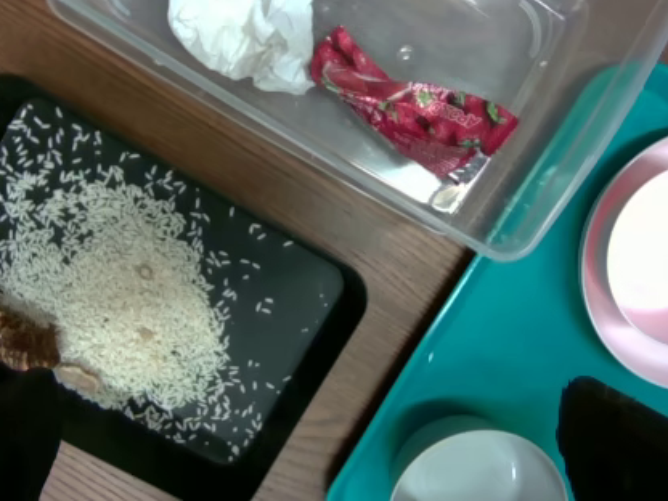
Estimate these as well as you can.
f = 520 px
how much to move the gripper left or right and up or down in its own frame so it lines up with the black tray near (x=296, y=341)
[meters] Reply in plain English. The sideways and vertical offset from the gripper's axis to the black tray near (x=296, y=341) is 0.011 m left and 0.169 m down.
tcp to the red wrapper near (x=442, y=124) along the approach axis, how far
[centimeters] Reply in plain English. Projected onto the approach axis, the distance from the fingertips to the red wrapper near (x=442, y=124) comes to 22.8 cm.
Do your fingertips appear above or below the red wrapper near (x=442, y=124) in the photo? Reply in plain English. In the photo, the fingertips are below the red wrapper near (x=442, y=124).
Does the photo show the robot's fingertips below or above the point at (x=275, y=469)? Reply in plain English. The robot's fingertips appear above the point at (x=275, y=469) in the photo.
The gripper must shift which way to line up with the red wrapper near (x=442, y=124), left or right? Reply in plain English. The lateral correction needed for the red wrapper near (x=442, y=124) is to the right.
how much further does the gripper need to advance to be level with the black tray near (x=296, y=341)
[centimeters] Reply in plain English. Moving straight along its axis, the tool tip reaches the level of the black tray near (x=296, y=341) after 21.8 cm.
